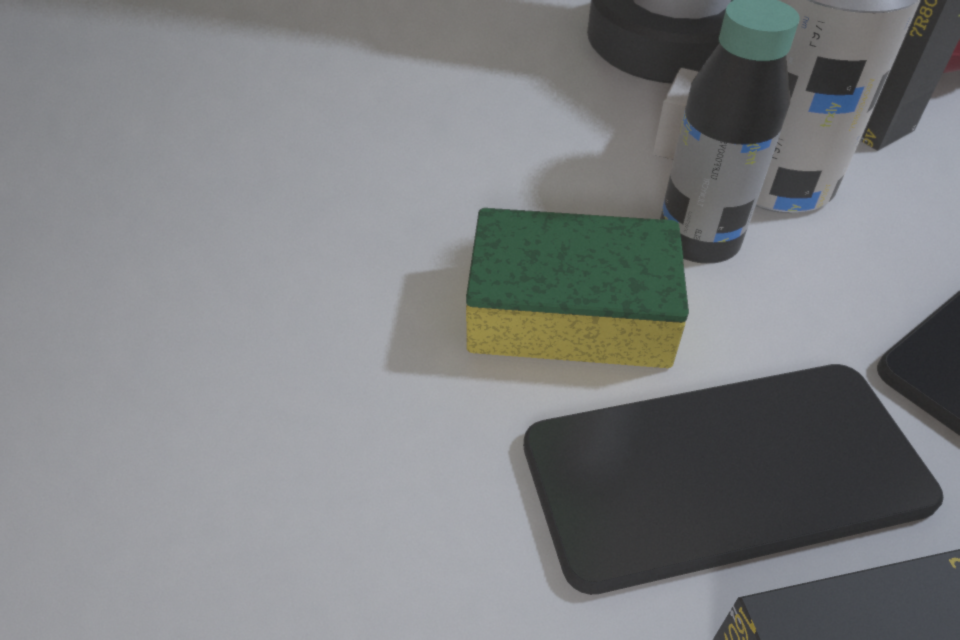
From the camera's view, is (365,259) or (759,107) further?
(365,259)

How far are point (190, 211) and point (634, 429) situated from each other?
0.873 ft

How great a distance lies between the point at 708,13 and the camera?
513 mm

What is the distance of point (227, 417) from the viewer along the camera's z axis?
34.4 cm

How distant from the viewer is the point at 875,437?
0.330m

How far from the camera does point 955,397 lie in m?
0.344

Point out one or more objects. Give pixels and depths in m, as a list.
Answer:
- bottle (731, 130): 0.352 m
- phone (722, 476): 0.317 m

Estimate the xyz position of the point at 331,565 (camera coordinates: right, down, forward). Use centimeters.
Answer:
(-5.6, 9.2, 29.9)

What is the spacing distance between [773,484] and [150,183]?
36.0 cm

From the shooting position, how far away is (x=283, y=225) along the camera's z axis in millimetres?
428

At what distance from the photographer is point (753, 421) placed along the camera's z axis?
335 millimetres

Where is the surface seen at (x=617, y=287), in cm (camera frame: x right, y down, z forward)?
(6.0, -1.4, 34.5)

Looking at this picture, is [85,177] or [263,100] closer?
[85,177]

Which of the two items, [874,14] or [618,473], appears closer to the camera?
[618,473]

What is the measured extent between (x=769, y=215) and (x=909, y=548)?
19.5 cm

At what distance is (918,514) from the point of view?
30.8 cm

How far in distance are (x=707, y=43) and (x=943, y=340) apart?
0.237m

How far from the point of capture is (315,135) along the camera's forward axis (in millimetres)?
483
